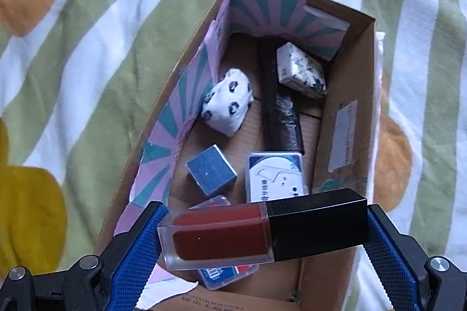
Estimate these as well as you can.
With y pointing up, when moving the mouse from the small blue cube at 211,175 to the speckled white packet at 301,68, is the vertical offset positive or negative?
positive
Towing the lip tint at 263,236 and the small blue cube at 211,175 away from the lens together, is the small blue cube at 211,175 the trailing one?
no
